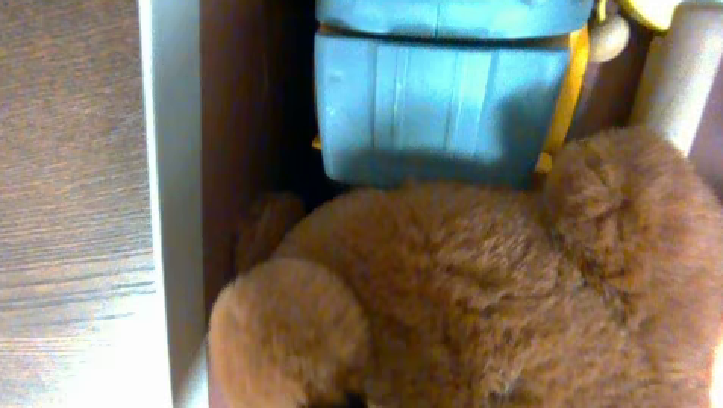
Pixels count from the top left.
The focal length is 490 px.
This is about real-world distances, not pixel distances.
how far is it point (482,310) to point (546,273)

1.3 cm.

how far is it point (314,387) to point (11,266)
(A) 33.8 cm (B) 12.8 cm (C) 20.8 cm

(C) 20.8 cm

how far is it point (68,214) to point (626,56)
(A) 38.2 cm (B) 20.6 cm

(B) 20.6 cm

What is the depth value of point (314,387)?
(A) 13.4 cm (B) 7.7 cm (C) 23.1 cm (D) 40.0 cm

(B) 7.7 cm

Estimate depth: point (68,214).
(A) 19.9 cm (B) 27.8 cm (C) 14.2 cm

(A) 19.9 cm

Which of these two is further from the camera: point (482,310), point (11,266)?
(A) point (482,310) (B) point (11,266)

(B) point (11,266)

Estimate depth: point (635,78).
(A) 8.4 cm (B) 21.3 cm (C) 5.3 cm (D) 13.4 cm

(D) 13.4 cm

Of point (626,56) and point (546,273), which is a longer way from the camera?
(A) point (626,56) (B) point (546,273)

(A) point (626,56)

